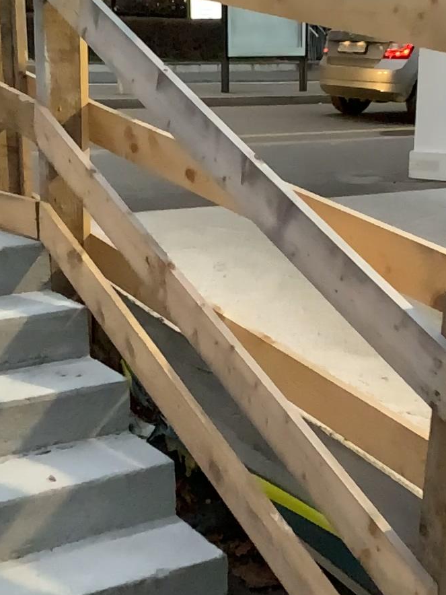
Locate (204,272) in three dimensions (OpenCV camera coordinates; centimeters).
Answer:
(-6, -9, 366)

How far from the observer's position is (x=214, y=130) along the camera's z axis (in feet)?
8.50

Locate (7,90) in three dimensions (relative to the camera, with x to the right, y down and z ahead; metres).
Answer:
(-0.78, -0.75, 3.91)

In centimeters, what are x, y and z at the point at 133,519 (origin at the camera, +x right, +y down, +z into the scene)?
(-25, 62, 298)

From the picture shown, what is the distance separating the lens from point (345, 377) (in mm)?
2804

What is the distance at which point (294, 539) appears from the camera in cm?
263

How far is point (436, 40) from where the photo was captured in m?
2.13

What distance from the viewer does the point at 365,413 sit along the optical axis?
259cm

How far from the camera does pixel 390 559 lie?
2.18 metres

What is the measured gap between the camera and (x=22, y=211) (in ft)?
12.8

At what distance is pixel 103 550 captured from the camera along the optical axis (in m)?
2.84

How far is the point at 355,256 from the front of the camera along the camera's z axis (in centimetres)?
231
